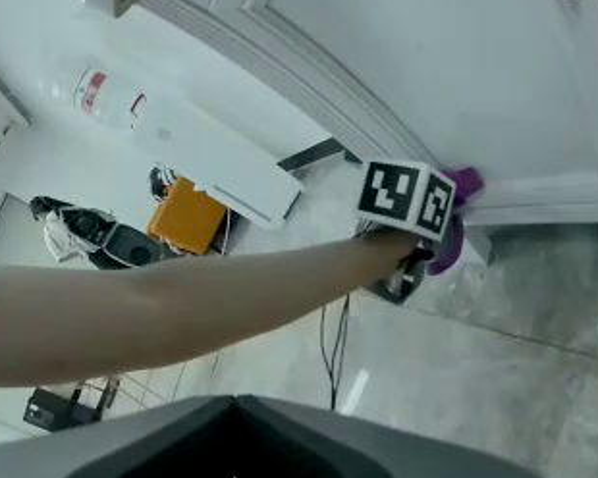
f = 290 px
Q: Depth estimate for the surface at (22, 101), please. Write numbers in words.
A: two hundred thirteen centimetres
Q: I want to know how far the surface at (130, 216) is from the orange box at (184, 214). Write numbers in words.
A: one hundred ninety-eight centimetres
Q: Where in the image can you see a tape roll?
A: no tape roll in view
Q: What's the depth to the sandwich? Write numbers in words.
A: no sandwich in this image
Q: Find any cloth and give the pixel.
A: (463, 189)
